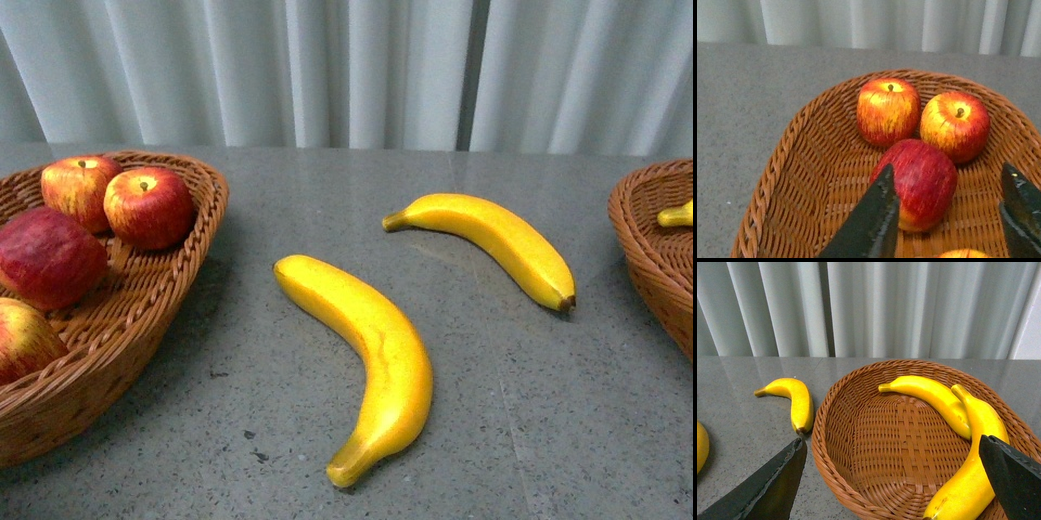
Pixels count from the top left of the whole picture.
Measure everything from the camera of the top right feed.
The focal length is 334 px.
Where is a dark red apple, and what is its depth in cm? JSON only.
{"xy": [920, 183], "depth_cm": 24.3}
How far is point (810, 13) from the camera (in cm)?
62.6
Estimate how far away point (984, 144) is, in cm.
36.1
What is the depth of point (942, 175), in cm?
25.4
